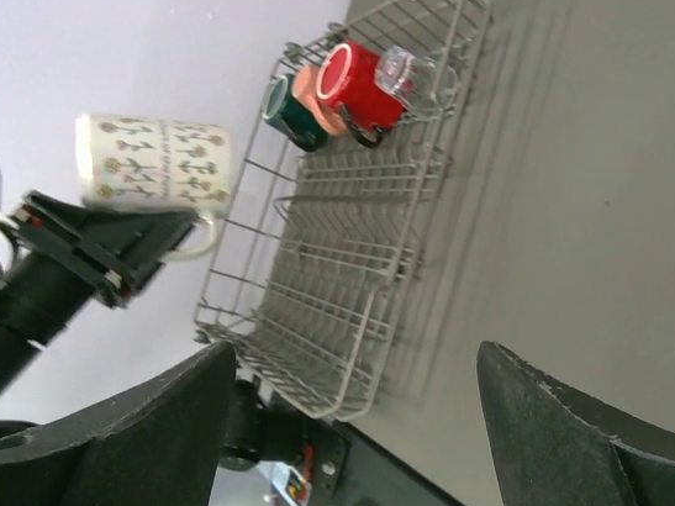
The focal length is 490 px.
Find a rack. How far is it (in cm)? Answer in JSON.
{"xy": [316, 257], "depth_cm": 67.7}
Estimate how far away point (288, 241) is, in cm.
77.5
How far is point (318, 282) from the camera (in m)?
0.68
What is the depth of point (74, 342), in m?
0.72
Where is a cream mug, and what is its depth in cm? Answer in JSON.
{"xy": [138, 163], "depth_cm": 38.5}
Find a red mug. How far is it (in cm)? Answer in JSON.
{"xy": [347, 89], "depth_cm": 55.9}
